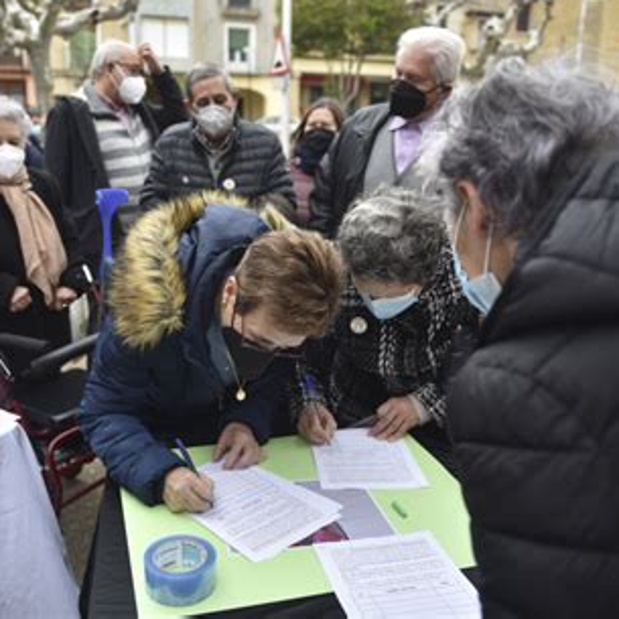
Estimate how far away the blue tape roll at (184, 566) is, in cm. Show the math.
Endpoints: (144, 570), (216, 570)
Actual span ≈ 13.2 cm
Span in the image = 216 − 144 = 72 px
Focal length ≈ 700 px
Depth = focal length × actual span ÷ span in the image = 700 × 13.2 ÷ 72 = 128.3 cm
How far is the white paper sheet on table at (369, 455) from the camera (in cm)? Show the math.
Endpoints: (313, 460), (416, 460)
Actual span ≈ 26.3 cm
Span in the image = 416 − 313 = 103 px
Depth = focal length × actual span ÷ span in the image = 700 × 26.3 ÷ 103 = 178.7 cm
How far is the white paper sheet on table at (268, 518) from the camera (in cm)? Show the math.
Endpoints: (198, 467), (327, 525)
Actual span ≈ 31.4 cm
Span in the image = √((327 − 198)² + (525 − 467)²) = 141 px
Depth = focal length × actual span ÷ span in the image = 700 × 31.4 ÷ 141 = 155.9 cm
